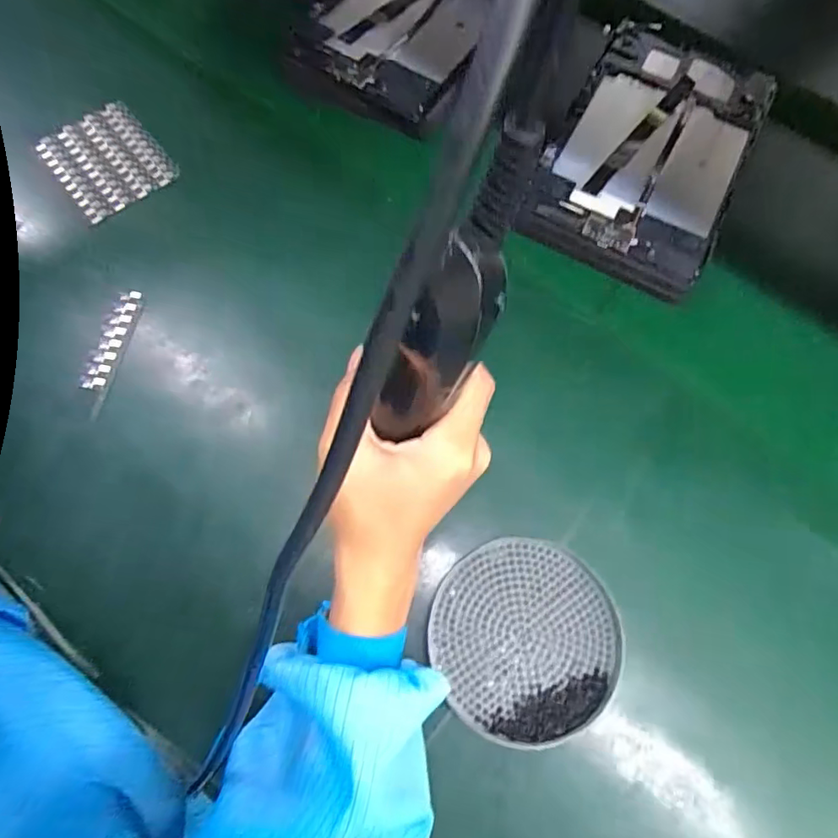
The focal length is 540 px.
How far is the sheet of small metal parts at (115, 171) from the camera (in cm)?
43.1
